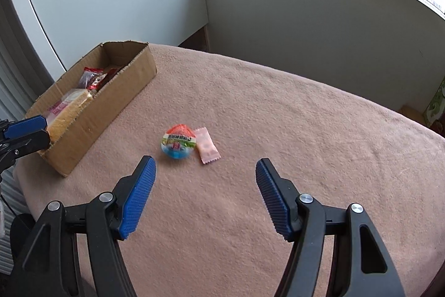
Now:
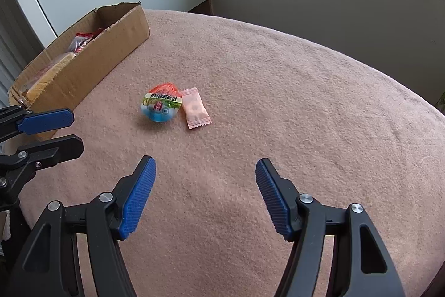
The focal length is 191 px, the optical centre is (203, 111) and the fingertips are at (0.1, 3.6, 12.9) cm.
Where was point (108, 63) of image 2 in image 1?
[122, 102]
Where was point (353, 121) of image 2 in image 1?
[337, 148]
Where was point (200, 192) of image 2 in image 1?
[217, 213]
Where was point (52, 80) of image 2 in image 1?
[74, 120]
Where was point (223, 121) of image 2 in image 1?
[230, 155]
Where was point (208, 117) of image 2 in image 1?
[218, 153]
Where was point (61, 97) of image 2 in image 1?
[81, 134]
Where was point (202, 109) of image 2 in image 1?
[212, 146]
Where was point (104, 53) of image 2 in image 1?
[118, 94]
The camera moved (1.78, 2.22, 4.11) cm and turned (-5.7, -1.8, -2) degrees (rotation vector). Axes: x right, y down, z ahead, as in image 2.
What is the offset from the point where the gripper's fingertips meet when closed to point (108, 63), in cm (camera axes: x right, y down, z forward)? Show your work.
In image 1: (122, 102)
Lens distortion: too large to triangulate
Depth by eye ~ 24.7 cm
Right of the camera ~ -14.0 cm
Down from the camera ~ -7.0 cm
From the fingertips = (right, down, depth) - fingertips = (-14.0, -7.0, 24.7) - (0.1, 3.6, 12.9) = (-14.1, -10.6, 11.8) cm
Is that point where the fingertips would close? no
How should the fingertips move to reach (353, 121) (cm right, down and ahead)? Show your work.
In image 1: (337, 148)
Lens distortion: too large to triangulate
Depth by eye ~ 15.1 cm
Right of the camera ~ 15.5 cm
Down from the camera ~ 1.1 cm
From the fingertips = (right, down, depth) - fingertips = (15.5, 1.1, 15.1) - (0.1, 3.6, 12.9) = (15.4, -2.5, 2.2) cm
Is that point where the fingertips would close? no
